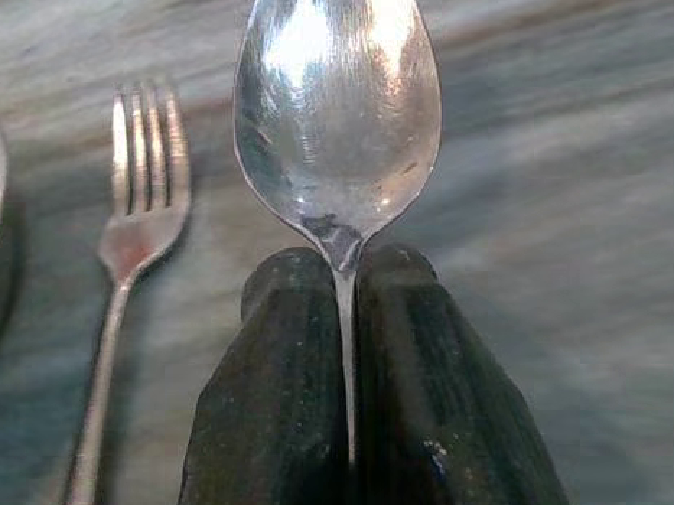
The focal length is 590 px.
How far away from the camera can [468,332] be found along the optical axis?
0.236ft

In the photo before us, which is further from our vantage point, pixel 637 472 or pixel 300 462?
pixel 637 472

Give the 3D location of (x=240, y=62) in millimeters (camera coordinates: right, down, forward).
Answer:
(-20, -39, 118)

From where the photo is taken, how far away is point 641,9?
0.153 m

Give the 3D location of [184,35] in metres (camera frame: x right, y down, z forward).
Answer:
(-0.057, -0.082, 0.214)

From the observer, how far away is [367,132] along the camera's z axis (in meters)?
0.113

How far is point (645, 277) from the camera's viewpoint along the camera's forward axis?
0.111 meters

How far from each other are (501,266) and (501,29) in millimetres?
79

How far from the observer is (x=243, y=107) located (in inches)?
4.66

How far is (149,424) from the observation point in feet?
0.367

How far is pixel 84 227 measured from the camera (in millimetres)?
156

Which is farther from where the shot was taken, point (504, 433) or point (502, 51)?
point (502, 51)

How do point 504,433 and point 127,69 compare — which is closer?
point 504,433

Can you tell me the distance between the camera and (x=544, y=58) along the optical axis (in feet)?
0.497

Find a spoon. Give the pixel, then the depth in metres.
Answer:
[338,74], 0.114 metres

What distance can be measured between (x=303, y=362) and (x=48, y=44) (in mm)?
235

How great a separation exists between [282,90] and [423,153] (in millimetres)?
31

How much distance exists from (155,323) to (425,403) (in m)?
0.083
